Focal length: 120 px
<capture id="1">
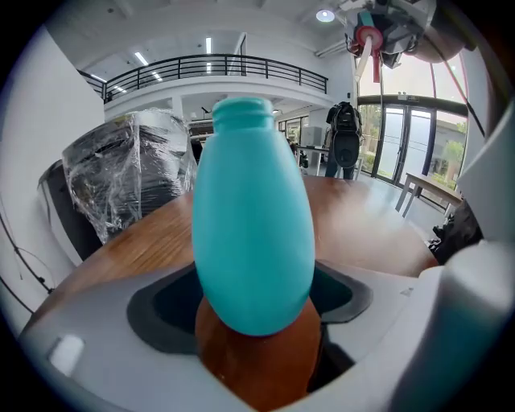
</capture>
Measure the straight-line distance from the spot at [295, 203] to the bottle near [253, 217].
25 mm
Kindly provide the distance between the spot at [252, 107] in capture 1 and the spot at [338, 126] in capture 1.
1737 mm
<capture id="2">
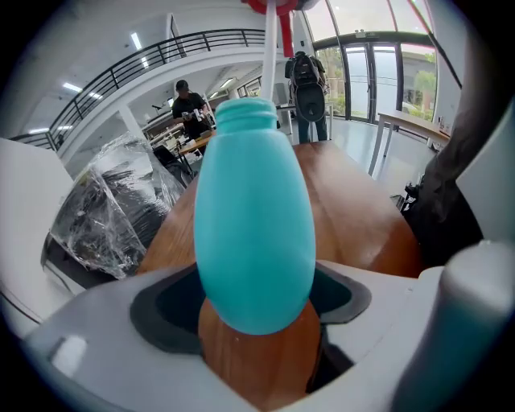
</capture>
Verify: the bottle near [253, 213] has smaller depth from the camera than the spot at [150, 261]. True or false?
true
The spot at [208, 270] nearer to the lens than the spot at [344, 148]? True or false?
true
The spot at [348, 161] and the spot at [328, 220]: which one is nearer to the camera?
the spot at [328, 220]
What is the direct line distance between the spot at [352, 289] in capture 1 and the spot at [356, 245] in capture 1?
146 mm
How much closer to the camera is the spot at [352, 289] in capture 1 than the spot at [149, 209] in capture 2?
339 mm
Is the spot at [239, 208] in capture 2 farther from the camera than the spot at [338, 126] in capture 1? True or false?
false
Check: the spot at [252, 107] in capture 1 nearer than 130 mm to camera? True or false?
true
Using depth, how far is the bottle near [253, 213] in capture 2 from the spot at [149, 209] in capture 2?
539 mm
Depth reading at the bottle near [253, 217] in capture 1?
61 mm
